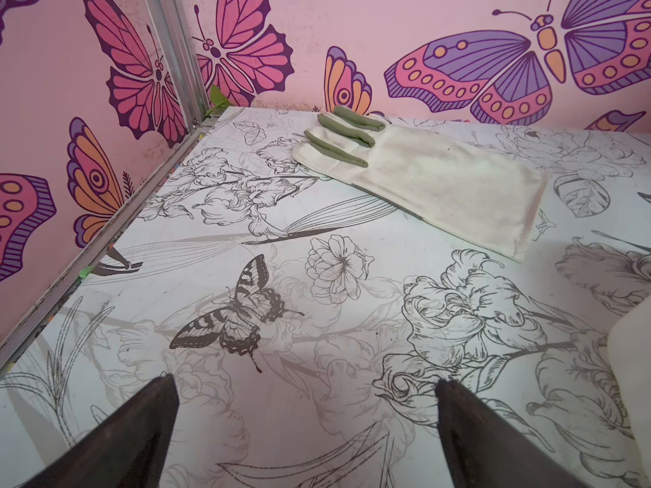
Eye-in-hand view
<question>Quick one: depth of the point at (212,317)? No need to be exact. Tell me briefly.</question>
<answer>In this image, the depth of the point at (212,317) is roughly 20 centimetres.</answer>
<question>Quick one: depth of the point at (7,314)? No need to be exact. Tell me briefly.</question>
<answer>In this image, the depth of the point at (7,314) is roughly 23 centimetres.</answer>
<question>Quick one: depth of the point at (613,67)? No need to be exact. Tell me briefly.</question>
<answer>In this image, the depth of the point at (613,67) is roughly 34 centimetres.</answer>
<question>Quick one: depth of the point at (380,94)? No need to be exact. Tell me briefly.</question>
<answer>In this image, the depth of the point at (380,94) is roughly 39 centimetres.</answer>
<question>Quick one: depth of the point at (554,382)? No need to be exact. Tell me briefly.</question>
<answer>In this image, the depth of the point at (554,382) is roughly 17 centimetres.</answer>
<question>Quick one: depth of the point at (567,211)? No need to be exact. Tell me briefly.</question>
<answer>In this image, the depth of the point at (567,211) is roughly 27 centimetres.</answer>
